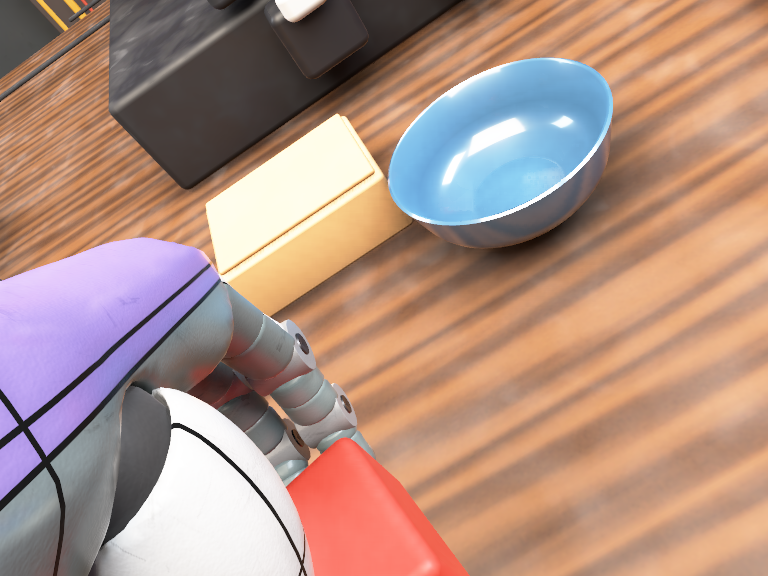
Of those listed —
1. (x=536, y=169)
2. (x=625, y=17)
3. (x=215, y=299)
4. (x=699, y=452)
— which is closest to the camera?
(x=215, y=299)

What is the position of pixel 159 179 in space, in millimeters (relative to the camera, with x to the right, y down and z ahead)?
(-220, -106, 639)

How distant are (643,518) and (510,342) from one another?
10.5cm

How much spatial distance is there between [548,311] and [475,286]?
4.8 cm

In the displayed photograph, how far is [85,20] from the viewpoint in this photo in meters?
1.21

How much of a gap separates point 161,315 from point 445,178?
0.32 metres

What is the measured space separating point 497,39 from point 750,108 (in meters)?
0.21

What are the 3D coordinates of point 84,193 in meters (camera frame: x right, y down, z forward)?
(-0.325, -0.103, 0.708)

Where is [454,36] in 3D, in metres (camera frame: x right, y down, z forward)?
(0.058, -0.207, 0.536)

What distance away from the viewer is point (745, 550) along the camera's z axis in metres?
0.23

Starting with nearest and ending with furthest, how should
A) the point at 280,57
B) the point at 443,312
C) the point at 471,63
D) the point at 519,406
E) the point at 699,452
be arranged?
the point at 699,452
the point at 519,406
the point at 443,312
the point at 471,63
the point at 280,57

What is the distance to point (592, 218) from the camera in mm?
350

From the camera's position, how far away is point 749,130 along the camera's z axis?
1.102ft

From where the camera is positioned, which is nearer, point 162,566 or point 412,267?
point 162,566

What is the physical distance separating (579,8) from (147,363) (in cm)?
47.2

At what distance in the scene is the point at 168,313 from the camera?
0.344 ft

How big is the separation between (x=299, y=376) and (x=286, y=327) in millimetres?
14

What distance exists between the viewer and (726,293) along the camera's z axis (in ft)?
0.94

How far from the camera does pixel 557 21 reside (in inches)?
18.82

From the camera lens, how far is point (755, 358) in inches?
10.43

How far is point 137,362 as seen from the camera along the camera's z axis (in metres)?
0.09

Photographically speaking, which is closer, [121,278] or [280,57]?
[121,278]

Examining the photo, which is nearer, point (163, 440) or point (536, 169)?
point (163, 440)
